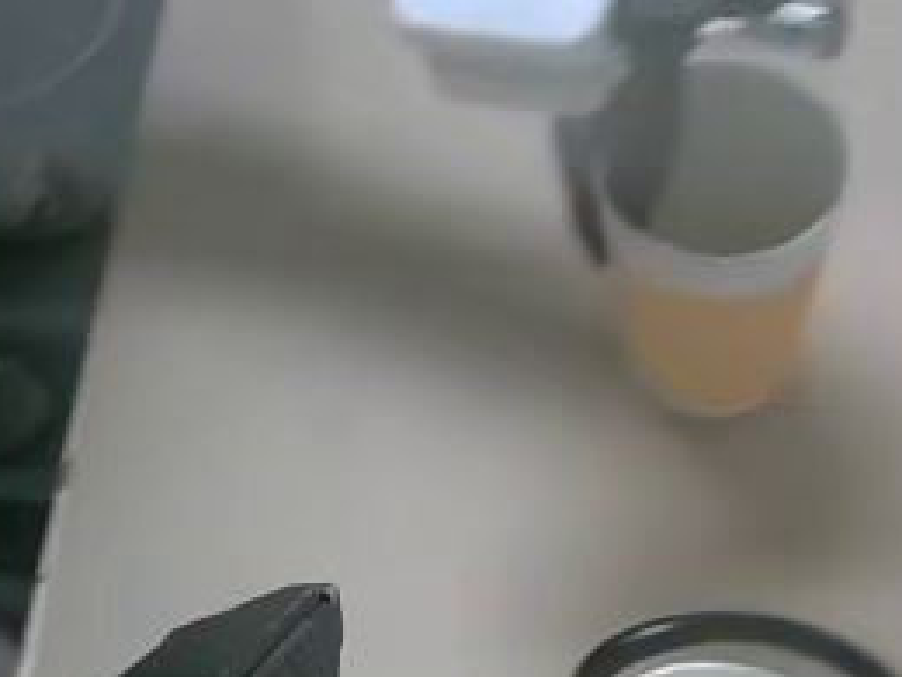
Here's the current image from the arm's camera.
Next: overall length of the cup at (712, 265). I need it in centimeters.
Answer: around 10.0 cm
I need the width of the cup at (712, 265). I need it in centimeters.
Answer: around 5.7 cm
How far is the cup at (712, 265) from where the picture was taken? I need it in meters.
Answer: around 0.346 m
